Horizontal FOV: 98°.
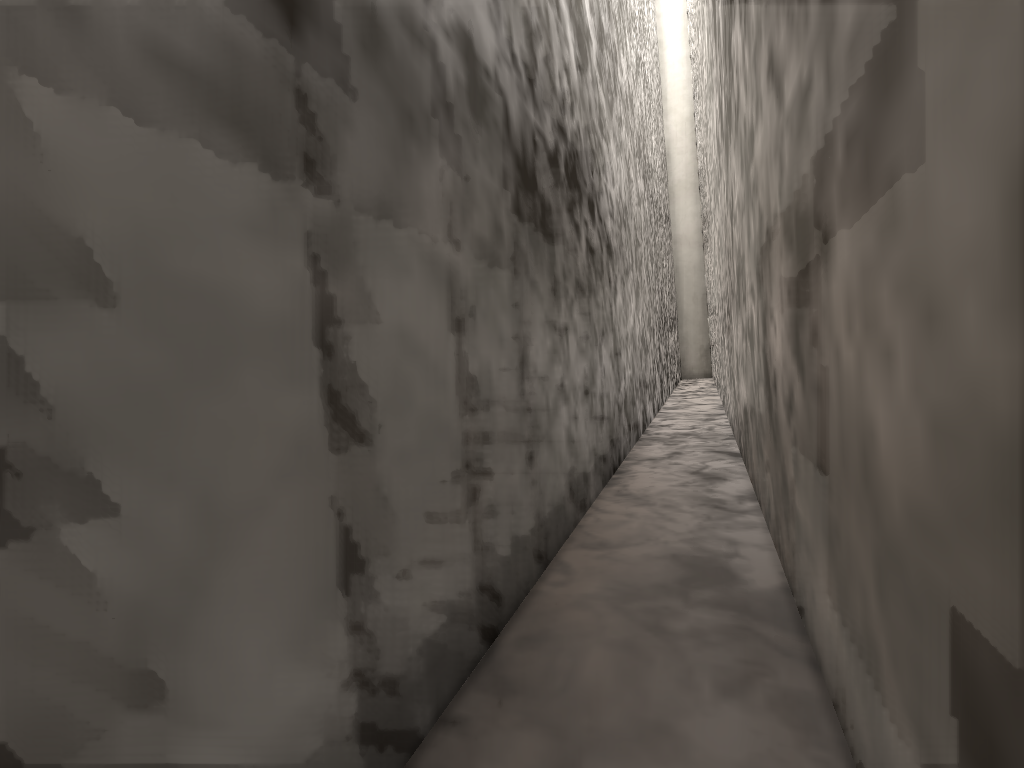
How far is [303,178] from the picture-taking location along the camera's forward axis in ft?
0.37

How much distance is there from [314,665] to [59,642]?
5.3 cm

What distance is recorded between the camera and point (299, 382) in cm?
10.7

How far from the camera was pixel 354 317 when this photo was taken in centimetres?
12.6

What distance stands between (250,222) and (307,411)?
4.4cm

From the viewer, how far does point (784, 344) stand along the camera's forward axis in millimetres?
183

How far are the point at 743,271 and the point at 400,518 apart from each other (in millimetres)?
301

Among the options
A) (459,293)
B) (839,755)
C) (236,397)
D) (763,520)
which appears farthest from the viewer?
(763,520)

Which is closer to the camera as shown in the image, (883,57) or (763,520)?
(883,57)

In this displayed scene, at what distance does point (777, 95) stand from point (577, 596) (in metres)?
0.23

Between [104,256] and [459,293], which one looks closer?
[104,256]

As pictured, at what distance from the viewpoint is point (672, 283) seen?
1.71 meters

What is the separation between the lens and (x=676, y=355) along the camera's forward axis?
5.406 ft

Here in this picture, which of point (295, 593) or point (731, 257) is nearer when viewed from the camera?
point (295, 593)

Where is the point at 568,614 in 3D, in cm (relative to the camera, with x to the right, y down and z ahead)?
(2.6, 10.6, 20.6)

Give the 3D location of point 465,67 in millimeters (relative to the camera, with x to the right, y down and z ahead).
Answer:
(-21, -142, 200)

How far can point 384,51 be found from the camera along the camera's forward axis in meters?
0.15

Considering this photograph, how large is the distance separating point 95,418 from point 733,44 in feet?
1.24

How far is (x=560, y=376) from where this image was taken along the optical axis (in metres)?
0.30

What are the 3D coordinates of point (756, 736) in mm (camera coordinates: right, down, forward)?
(73, 105, 133)

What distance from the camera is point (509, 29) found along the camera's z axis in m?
0.26

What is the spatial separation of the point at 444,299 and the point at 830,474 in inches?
5.39

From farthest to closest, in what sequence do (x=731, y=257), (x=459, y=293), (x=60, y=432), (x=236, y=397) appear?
1. (x=731, y=257)
2. (x=459, y=293)
3. (x=236, y=397)
4. (x=60, y=432)
